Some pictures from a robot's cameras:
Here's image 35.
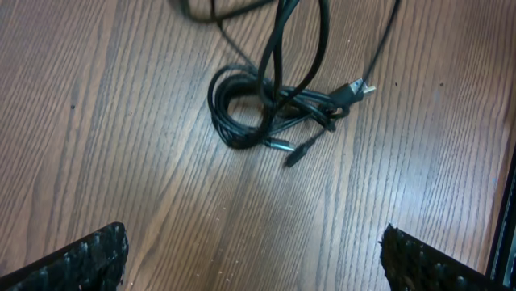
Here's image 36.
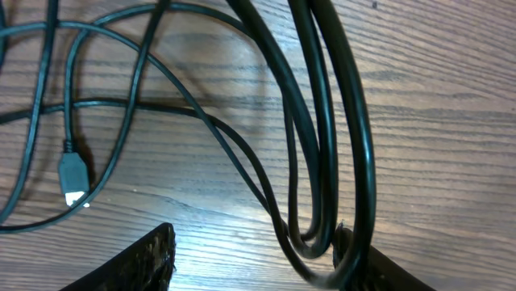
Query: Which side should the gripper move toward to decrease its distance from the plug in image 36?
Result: left
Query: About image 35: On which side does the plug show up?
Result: right
